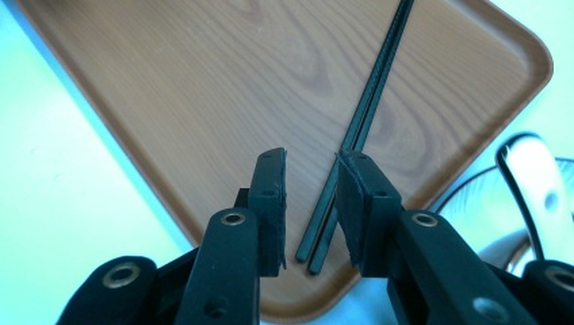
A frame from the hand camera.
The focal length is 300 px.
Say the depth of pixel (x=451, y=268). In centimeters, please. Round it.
5 centimeters

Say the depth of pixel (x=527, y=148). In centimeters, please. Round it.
8 centimeters

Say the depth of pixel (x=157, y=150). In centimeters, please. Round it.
17 centimeters

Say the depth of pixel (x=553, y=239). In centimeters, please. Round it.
8 centimeters

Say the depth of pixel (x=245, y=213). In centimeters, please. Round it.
7 centimeters

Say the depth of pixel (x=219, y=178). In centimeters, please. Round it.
16 centimeters

